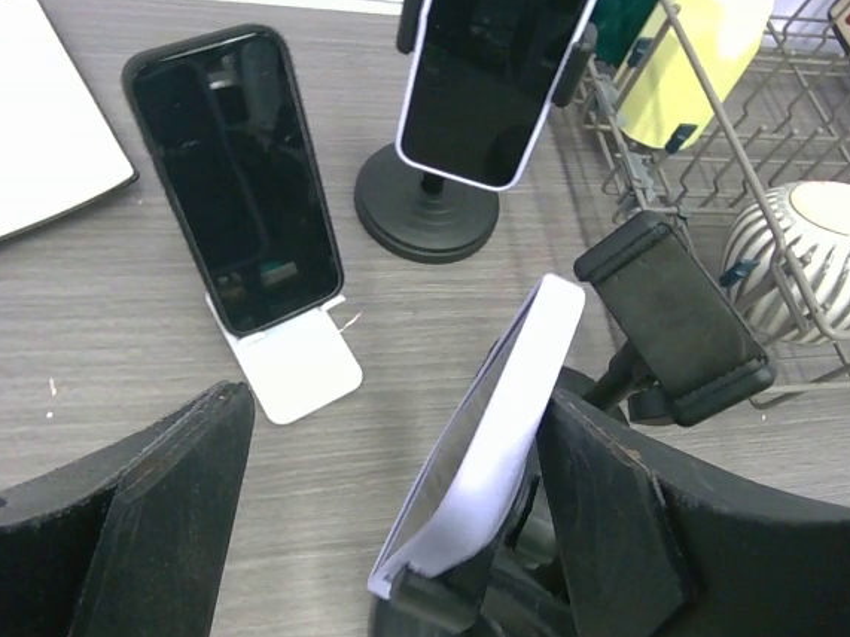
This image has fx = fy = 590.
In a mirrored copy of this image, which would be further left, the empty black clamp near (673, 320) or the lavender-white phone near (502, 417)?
the empty black clamp
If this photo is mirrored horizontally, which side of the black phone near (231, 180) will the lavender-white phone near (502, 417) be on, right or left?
left
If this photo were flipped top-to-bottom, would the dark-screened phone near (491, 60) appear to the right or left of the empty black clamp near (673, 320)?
left
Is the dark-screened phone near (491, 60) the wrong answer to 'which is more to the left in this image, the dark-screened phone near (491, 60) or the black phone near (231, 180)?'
yes
